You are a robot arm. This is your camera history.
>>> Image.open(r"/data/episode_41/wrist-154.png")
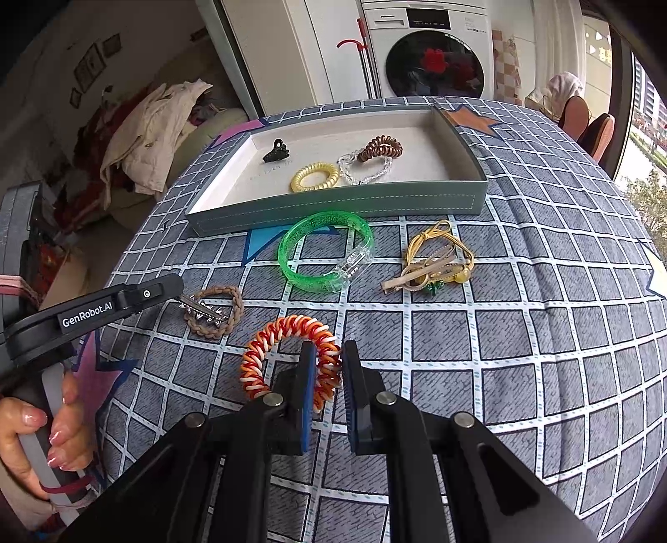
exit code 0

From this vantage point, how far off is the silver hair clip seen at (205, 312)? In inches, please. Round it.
around 7 inches
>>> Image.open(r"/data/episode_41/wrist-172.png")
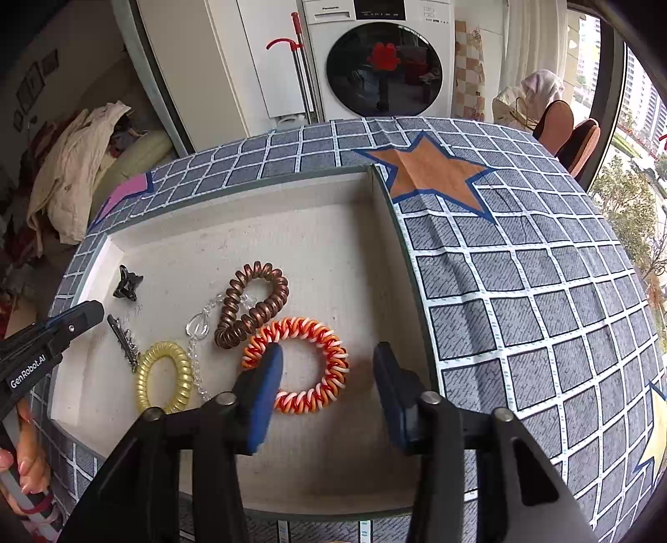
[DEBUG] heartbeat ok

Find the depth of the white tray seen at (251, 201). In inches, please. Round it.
around 8 inches
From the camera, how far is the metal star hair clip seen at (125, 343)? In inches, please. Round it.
around 6 inches
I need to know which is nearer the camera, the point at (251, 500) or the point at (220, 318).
the point at (251, 500)
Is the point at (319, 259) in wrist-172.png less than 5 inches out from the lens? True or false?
false
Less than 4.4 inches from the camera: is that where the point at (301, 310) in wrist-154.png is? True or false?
false
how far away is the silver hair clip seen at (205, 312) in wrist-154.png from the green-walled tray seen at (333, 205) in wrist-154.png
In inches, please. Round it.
around 5 inches
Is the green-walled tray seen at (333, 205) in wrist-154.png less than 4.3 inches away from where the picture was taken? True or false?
false
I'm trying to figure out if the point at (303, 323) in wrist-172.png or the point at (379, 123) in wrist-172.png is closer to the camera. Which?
the point at (303, 323) in wrist-172.png
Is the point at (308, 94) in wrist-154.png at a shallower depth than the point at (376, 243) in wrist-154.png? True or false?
false
